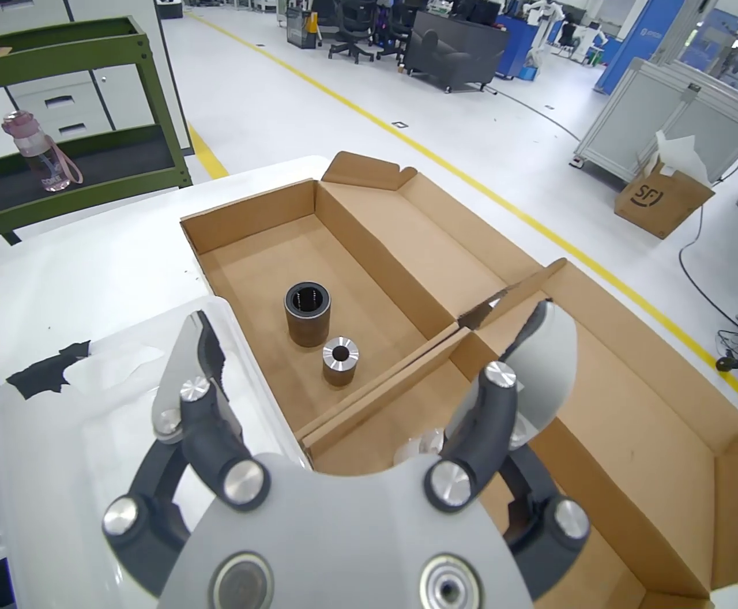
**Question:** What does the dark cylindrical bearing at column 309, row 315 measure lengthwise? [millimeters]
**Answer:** 81 mm

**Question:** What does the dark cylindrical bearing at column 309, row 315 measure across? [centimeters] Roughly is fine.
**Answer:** 5 cm

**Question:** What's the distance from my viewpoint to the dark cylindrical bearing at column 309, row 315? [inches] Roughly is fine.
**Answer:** 11 in

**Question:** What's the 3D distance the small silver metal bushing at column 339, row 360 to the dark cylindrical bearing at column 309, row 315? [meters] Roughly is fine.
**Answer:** 0.06 m

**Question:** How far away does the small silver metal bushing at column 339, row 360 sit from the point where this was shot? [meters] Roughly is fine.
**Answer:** 0.30 m

